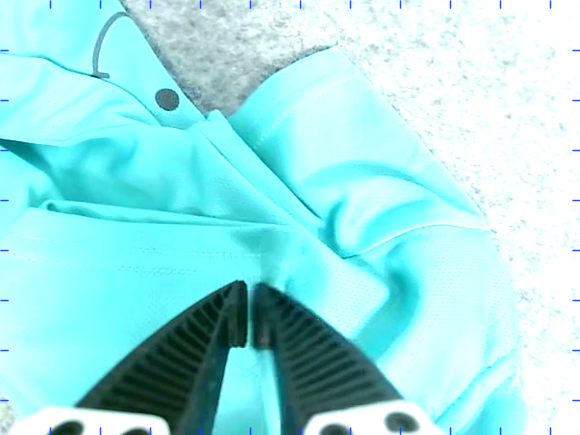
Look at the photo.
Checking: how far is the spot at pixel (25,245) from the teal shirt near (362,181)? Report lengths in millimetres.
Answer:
116 millimeters
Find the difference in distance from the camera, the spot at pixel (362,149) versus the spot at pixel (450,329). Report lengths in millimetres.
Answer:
24 millimeters
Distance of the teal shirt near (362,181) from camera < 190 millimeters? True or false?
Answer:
true
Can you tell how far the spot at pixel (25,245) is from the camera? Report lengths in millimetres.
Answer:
136 millimeters
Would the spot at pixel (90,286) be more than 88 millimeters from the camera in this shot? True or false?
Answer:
true
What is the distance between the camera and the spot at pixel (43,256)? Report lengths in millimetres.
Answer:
136 millimeters
